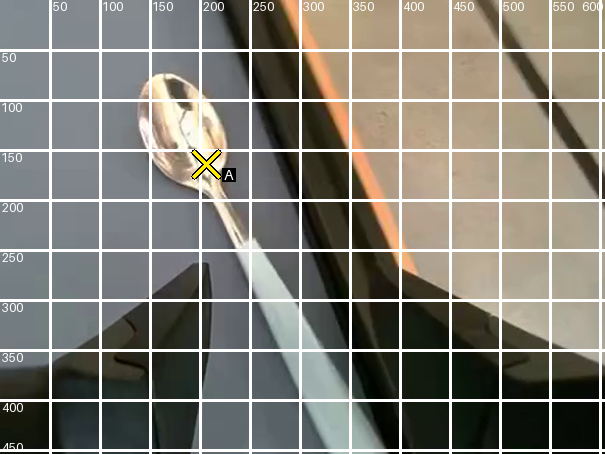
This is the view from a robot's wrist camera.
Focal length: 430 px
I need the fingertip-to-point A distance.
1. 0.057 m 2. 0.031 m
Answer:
1. 0.057 m
